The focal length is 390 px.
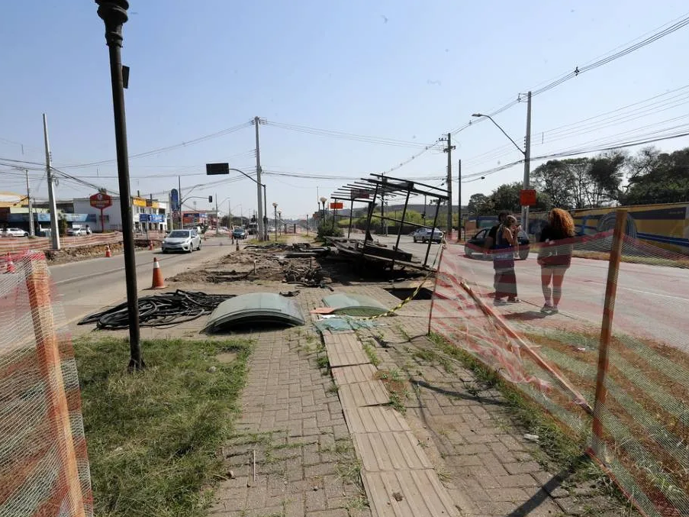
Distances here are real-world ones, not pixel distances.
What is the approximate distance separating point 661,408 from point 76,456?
11.7ft

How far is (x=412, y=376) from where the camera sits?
3.97m

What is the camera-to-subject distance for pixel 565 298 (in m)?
5.17

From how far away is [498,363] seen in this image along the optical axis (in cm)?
402

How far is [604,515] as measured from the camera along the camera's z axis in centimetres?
216

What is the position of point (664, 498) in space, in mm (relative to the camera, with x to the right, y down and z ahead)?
(1704, 1286, 2240)

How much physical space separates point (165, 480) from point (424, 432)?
180 cm

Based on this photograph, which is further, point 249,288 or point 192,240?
point 192,240

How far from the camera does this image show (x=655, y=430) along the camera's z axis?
2627 millimetres

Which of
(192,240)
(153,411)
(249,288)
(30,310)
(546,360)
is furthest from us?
(192,240)

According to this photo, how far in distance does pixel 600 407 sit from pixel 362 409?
1658 mm

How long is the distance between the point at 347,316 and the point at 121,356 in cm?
337

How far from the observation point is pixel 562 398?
3.32m

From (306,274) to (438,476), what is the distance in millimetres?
9413

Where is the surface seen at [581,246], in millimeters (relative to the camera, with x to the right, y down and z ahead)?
(2271, -120, 3936)

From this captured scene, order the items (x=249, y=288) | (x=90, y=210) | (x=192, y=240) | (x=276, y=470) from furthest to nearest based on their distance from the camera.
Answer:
(x=90, y=210) > (x=192, y=240) > (x=249, y=288) > (x=276, y=470)

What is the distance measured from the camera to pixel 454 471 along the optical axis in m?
2.51

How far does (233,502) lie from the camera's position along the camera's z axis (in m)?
2.17

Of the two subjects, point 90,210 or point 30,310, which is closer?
point 30,310

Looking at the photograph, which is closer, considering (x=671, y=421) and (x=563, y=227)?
(x=671, y=421)

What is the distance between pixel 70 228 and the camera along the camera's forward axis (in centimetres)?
4906

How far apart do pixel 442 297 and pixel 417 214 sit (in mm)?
52453

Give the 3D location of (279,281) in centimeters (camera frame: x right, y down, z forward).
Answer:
(-194, 67, 1125)
